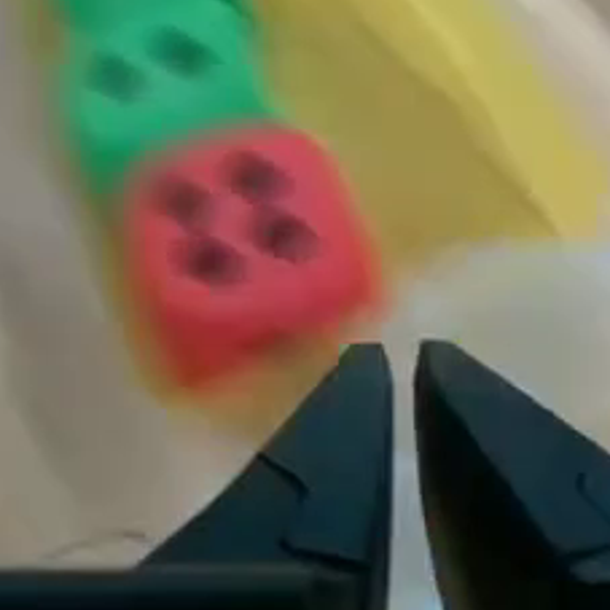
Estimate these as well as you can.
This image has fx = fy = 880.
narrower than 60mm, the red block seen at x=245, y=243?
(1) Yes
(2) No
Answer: 2
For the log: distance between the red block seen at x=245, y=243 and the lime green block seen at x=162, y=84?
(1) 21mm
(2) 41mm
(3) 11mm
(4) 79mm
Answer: 4
